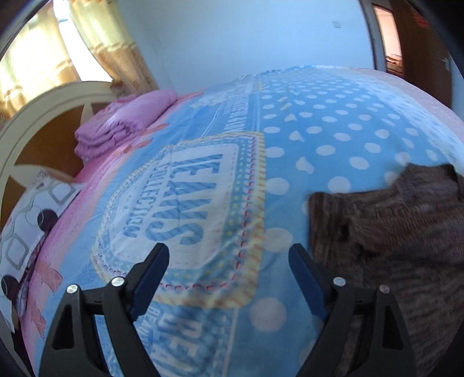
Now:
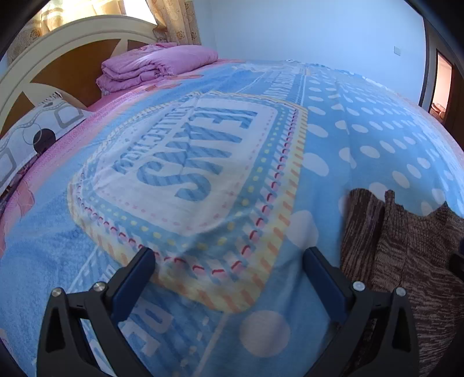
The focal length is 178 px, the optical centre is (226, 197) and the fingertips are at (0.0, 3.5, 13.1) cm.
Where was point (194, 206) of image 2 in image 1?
[195, 247]
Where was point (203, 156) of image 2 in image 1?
[191, 207]
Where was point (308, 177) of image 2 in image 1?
[272, 200]
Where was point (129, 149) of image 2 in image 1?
[131, 215]
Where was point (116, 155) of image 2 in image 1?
[121, 222]
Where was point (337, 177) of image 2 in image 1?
[297, 188]
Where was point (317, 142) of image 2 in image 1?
[275, 164]
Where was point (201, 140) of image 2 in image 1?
[185, 194]
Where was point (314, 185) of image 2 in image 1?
[278, 204]
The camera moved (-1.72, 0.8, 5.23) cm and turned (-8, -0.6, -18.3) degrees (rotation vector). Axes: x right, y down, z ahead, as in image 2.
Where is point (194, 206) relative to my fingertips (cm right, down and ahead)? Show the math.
Match in image 1: (195, 247)
Lens distortion: small
Without the rotation = (195, 247) rotated by (8, 0.6, 18.3) degrees = (188, 210)
Disparity in x = 188 - 194 = -6 px, too small to triangulate
Estimated depth ≈ 13.7 cm
Right of the camera = (x - centre x) * depth / focal length = (194 - 226) * 13.7 / 178 = -2.5 cm
Down from the camera = (y - centre y) * depth / focal length = (206 - 197) * 13.7 / 178 = 0.7 cm
From the fingertips = (right, down, depth) - fingertips = (-2.5, 0.7, 13.7) - (0.0, 3.5, 13.1) = (-2.5, -2.8, 0.6) cm
Would closing now pinch that exact spot? no
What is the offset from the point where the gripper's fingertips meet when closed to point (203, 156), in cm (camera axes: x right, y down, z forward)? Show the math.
Match in image 1: (191, 207)
Lens distortion: too large to triangulate
Estimated depth ≈ 17.9 cm
Right of the camera ≈ -2.4 cm
Down from the camera ≈ -4.3 cm
From the fingertips = (right, down, depth) - fingertips = (-2.4, -4.3, 17.9) - (0.0, 3.5, 13.1) = (-2.4, -7.8, 4.8) cm
Would closing now pinch that exact spot? no
